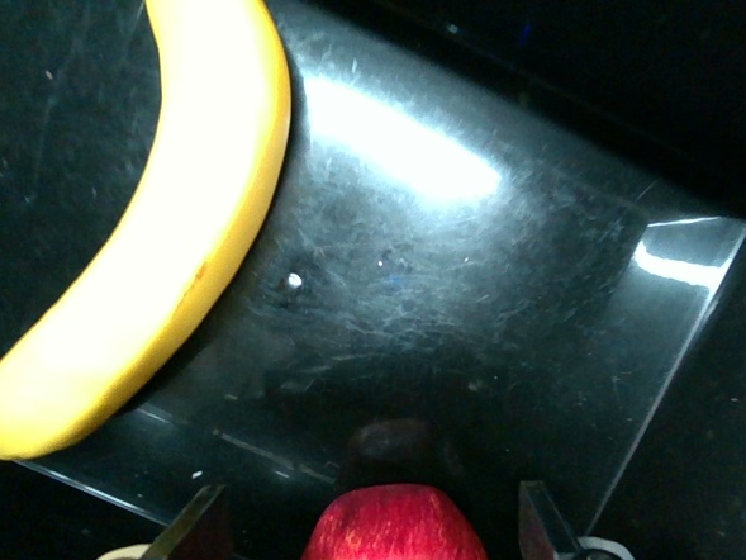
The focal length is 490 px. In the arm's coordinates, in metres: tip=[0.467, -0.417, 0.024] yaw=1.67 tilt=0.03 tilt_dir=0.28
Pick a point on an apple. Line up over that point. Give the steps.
Apple: pixel (393, 551)
Spot straight below the gripper: (378, 493)
Error right in the image ≈ 0.006 m
Error up in the image ≈ -0.008 m
Image right, in the arm's axes = (cos(yaw), sin(yaw)) = (cos(1.67), sin(1.67)) = (-0.099, 0.995)
Image up, in the arm's axes = (-sin(yaw), cos(yaw)) = (-0.995, -0.099)
Move = error right × image right + error up × image up = 0.006 × (-0.099, 0.995) + (-0.008) × (-0.995, -0.099) = (0.007, 0.007) m
Goal = tip + move = (0.467, -0.417) + (0.007, 0.007) = (0.474, -0.410) m
Length of the move = √(0.007² + 0.007²) = 0.010 m
Lined up already (within 0.02 m)? 0.010 < 0.02, so yes
